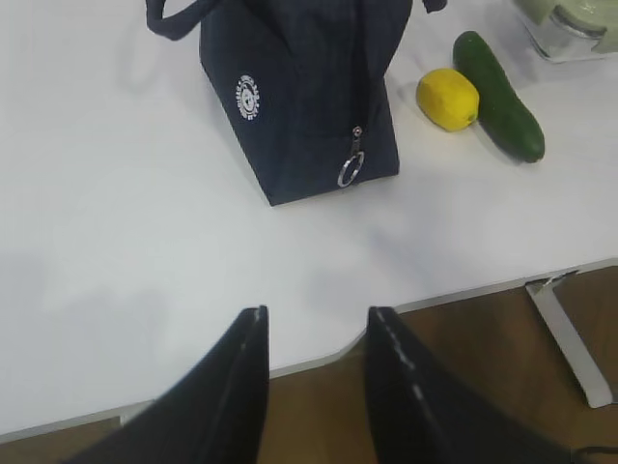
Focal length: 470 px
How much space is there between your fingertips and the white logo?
27.8 cm
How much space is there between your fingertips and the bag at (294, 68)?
22.4 cm
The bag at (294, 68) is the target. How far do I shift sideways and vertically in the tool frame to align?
1.3 cm to the left, 5.2 cm up
